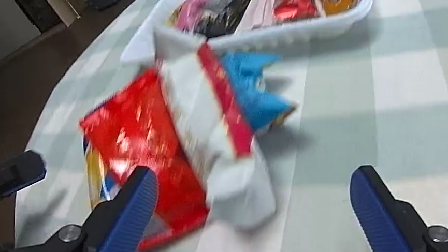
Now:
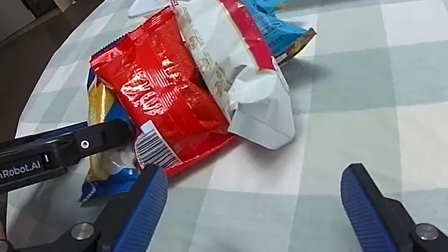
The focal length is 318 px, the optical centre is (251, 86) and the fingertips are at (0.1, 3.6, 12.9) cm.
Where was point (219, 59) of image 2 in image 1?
[200, 138]
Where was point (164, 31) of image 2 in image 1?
[149, 96]
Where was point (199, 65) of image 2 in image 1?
[182, 139]
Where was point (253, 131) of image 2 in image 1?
[231, 215]
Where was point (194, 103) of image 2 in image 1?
[179, 177]
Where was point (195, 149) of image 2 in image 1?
[181, 219]
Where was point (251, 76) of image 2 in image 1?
[229, 165]
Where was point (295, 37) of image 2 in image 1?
[276, 113]
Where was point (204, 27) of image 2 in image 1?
[186, 97]
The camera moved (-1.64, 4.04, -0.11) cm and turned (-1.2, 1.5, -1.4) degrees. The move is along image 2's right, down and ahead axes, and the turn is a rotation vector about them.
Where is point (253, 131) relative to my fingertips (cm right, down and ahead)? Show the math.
Same point in image 1: (231, 215)
Lens distortion: too large to triangulate
Depth ≈ 15.1 cm
Right of the camera = (x − centre x) × depth / focal length = (253 − 251) × 15.1 / 318 = 0.1 cm
Down from the camera = (y − centre y) × depth / focal length = (131 − 86) × 15.1 / 318 = 2.1 cm
From the fingertips = (right, down, depth) − fingertips = (0.1, 2.1, 15.1) − (0.1, 3.6, 12.9) = (0.0, -1.5, 2.2) cm
Is that point where the fingertips would close? no
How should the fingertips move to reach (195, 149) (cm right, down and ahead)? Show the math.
Same point in image 1: (181, 219)
Lens distortion: too large to triangulate
Depth ≈ 18.2 cm
Right of the camera = (x − centre x) × depth / focal length = (195 − 251) × 18.2 / 318 = -3.2 cm
Down from the camera = (y − centre y) × depth / focal length = (149 − 86) × 18.2 / 318 = 3.6 cm
From the fingertips = (right, down, depth) − fingertips = (-3.2, 3.6, 18.2) − (0.1, 3.6, 12.9) = (-3.3, 0.0, 5.3) cm
Is that point where the fingertips would close? no
